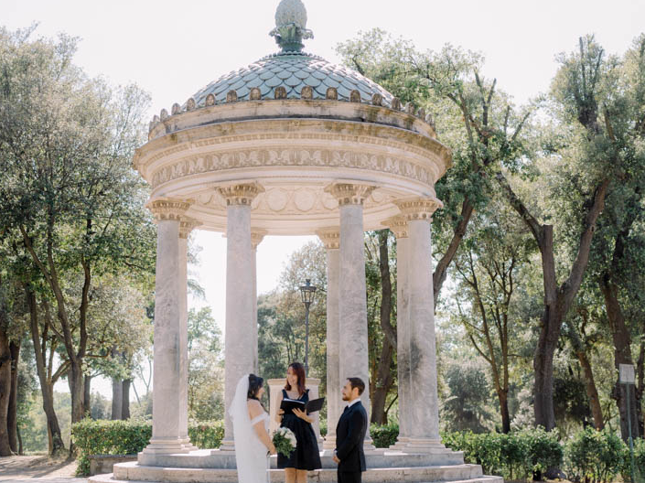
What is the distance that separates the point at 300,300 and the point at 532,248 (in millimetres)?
15044

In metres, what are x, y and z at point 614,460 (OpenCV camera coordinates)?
(9.38, 7.06, 24.07)

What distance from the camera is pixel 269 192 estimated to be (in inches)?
705

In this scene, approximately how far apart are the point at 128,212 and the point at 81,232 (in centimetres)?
218

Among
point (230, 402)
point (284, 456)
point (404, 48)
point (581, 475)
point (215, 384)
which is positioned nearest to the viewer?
point (284, 456)

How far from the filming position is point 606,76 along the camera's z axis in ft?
95.6

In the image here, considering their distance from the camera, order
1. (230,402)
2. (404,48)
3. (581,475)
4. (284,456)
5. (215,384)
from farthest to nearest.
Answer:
(215,384)
(404,48)
(581,475)
(230,402)
(284,456)

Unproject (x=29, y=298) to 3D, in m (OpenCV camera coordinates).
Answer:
(-13.20, 2.57, 32.79)

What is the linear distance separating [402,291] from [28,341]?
37422 millimetres

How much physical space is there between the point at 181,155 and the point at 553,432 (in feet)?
52.7

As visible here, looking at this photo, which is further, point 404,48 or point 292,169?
point 404,48

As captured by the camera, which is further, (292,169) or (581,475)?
(581,475)

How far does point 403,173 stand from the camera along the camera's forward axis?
1544 centimetres

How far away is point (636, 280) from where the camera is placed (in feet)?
103

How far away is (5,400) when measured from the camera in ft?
119

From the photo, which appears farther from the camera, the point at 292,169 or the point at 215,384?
the point at 215,384

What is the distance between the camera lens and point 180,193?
15.2m

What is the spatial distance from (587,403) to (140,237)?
94.3ft

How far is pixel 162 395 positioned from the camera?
14757 millimetres

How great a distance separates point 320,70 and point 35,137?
15855 millimetres

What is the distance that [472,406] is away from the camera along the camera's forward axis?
183 feet

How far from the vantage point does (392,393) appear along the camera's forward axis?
43.8m

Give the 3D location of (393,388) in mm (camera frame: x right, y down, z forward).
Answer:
(3749, 7736, 38989)
